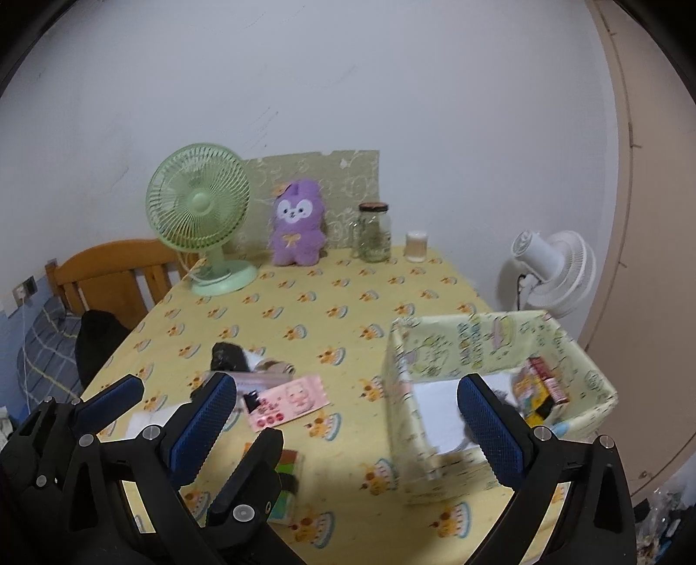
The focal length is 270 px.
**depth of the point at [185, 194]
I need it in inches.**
about 15.7in

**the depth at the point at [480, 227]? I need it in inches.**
about 29.1in

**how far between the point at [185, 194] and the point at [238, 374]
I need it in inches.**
about 13.6in

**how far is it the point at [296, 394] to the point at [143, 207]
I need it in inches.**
about 31.6in

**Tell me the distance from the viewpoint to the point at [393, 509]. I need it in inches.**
about 6.9in

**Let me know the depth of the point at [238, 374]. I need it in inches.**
about 11.1in

